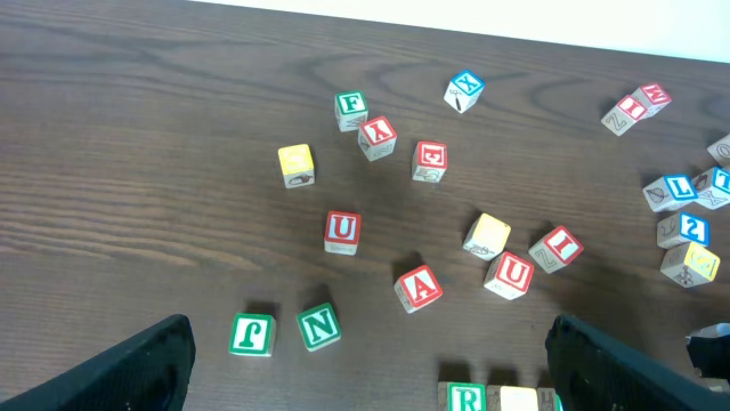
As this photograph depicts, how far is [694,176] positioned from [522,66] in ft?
0.796

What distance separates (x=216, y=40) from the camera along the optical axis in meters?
0.457

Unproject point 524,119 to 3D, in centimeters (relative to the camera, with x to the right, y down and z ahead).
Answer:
(19.0, -10.5, 45.0)

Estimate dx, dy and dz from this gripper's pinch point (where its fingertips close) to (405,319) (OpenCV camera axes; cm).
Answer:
(3.5, 6.9, 24.1)

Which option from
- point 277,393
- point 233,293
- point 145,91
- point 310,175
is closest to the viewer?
point 277,393

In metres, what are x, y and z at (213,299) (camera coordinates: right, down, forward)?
(-0.137, 0.083, 0.327)

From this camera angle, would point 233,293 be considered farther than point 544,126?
No

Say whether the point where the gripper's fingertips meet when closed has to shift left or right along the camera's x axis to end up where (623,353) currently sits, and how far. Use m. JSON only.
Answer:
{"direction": "right", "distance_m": 0.050}

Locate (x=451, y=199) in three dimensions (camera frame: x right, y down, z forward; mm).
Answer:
(88, -7, 394)

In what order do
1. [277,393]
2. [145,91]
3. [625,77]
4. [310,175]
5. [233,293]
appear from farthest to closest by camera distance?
[625,77] > [145,91] > [310,175] > [233,293] > [277,393]

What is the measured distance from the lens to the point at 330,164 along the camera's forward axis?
0.397 m

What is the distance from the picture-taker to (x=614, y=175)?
0.428 metres

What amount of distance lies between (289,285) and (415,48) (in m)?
0.342

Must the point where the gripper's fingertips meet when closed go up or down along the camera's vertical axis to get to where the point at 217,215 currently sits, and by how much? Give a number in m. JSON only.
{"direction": "up", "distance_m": 0.025}

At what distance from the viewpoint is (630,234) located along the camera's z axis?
0.396 meters

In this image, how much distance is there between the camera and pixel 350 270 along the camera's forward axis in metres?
0.350

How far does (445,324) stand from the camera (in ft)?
1.109

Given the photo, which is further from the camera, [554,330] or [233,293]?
[233,293]

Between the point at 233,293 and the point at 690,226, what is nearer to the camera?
the point at 233,293

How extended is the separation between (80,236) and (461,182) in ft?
1.236

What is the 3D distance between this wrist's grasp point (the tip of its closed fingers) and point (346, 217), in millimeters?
246

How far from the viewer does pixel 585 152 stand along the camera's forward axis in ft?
1.436

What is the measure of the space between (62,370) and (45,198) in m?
0.164

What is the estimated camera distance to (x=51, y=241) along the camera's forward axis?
0.335 meters

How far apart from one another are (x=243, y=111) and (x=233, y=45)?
0.345 feet

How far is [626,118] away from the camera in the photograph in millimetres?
432

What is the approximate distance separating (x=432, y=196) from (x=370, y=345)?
16.2 centimetres
